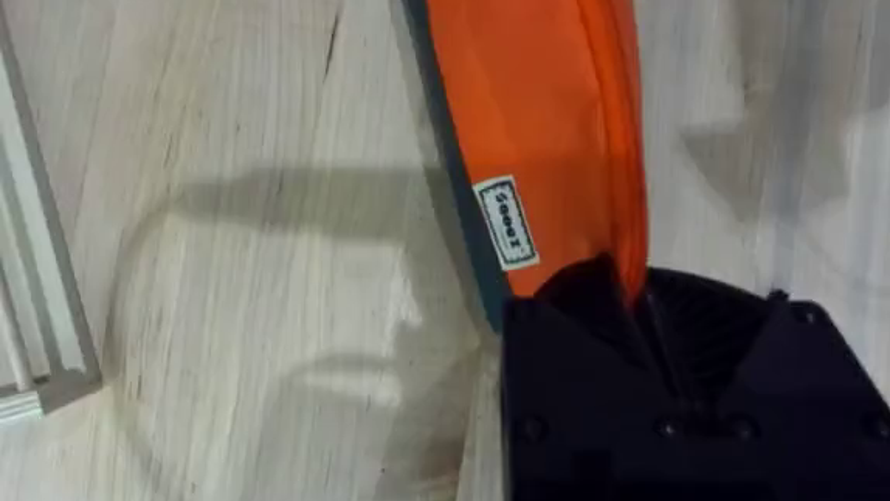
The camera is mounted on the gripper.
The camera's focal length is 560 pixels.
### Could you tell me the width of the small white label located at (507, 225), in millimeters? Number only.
15

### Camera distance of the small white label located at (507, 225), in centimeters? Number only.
21

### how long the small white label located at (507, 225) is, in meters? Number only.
0.03

